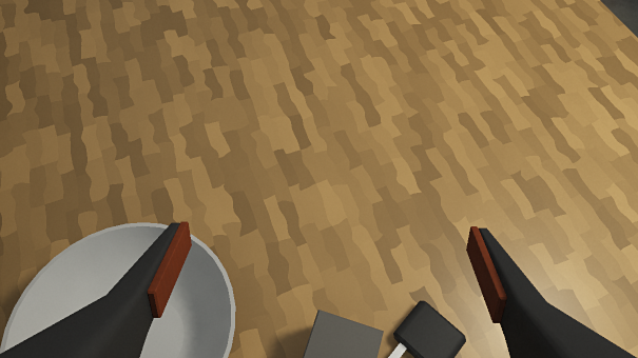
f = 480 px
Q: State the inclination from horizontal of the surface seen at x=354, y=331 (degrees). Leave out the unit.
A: 0
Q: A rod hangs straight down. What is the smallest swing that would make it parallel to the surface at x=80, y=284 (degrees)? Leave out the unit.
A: 37
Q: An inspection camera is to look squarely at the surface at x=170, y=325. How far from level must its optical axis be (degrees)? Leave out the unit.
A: 90
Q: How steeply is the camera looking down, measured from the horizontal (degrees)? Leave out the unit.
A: 61
